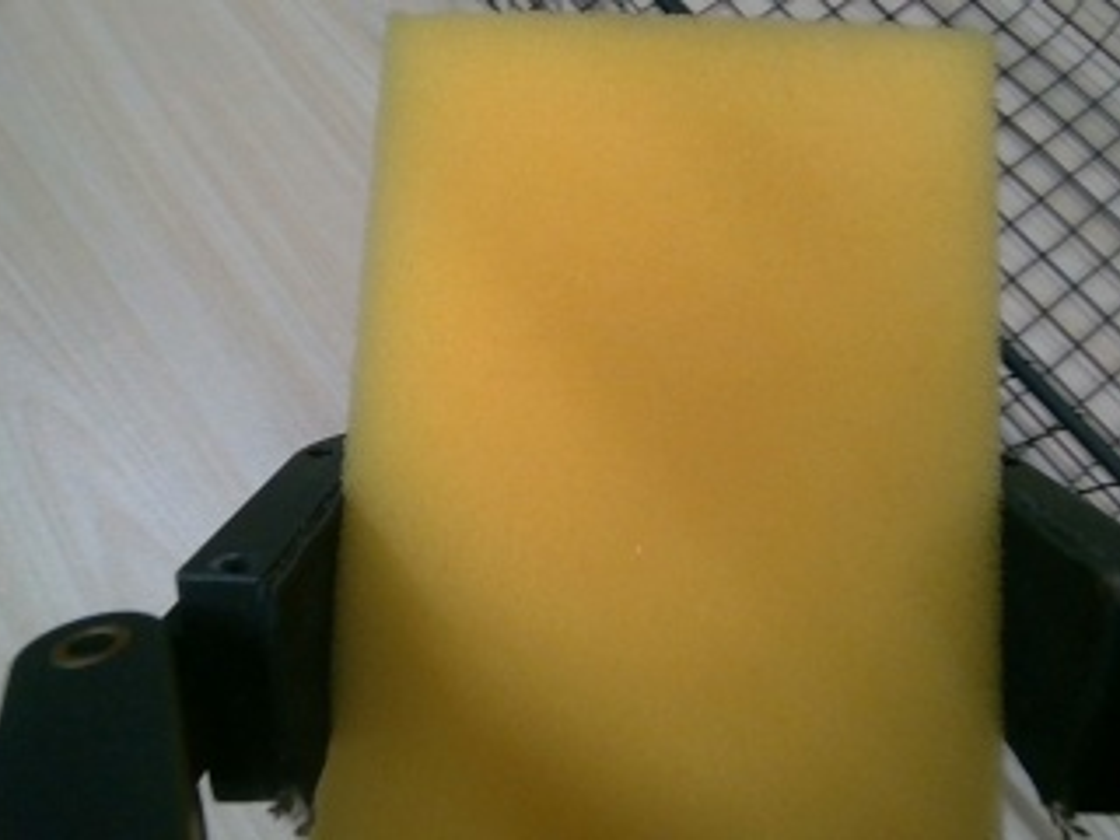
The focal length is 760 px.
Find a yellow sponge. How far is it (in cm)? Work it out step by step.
Location: (673, 435)
Edges: (351, 428), (995, 428)
Size in the image = 995 - 351 = 644 px
True size ≈ 6.5 cm
Depth = focal length * true size / size in the image = 760 * 6.5 / 644 = 7.7 cm
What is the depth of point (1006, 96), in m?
0.24
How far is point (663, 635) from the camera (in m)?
0.07
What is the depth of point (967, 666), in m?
0.07
